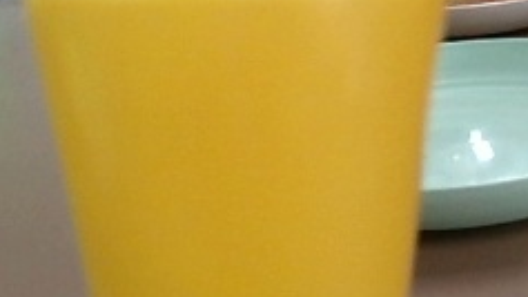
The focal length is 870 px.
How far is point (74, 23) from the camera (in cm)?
7.2
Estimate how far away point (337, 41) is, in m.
0.072
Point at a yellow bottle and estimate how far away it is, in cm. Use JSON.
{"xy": [243, 215], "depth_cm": 7.6}
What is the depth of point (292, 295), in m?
0.081
